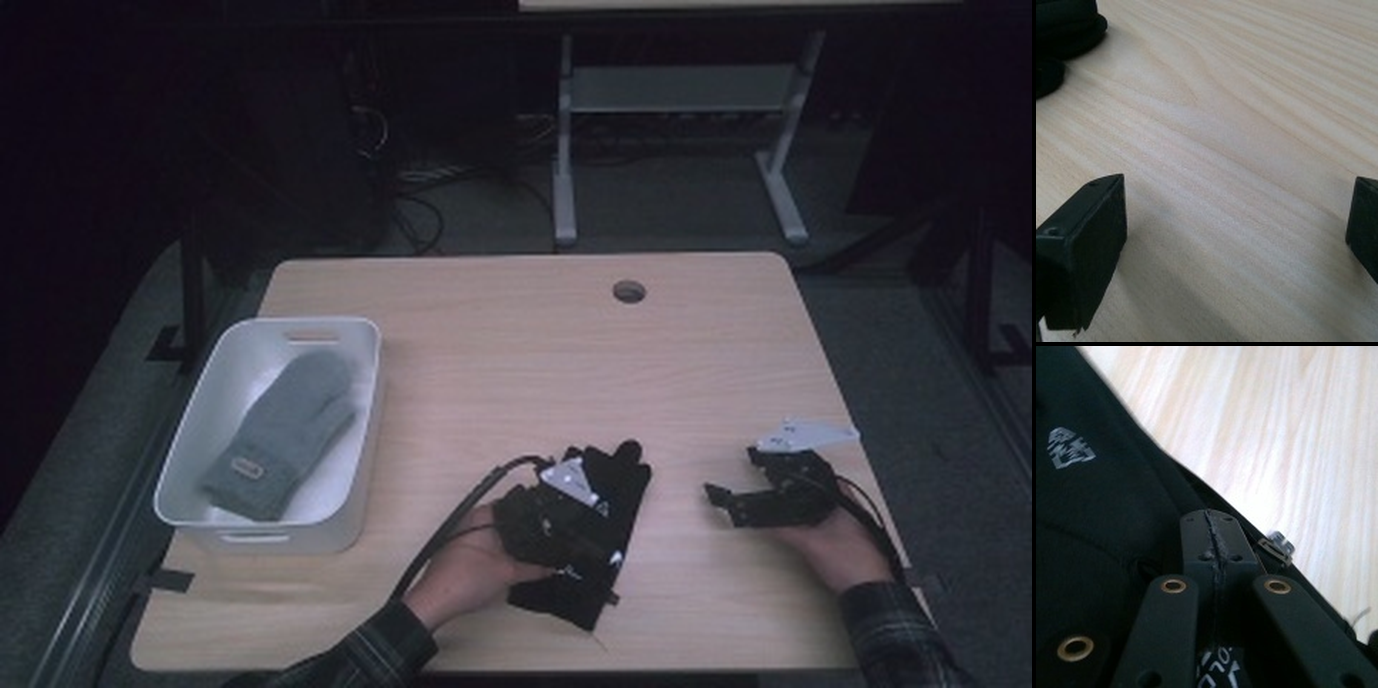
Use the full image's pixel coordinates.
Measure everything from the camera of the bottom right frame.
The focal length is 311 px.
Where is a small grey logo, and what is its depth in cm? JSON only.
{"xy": [1070, 447], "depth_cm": 11.2}
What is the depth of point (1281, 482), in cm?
15.1
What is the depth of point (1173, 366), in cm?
15.8
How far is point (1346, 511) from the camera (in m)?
0.15
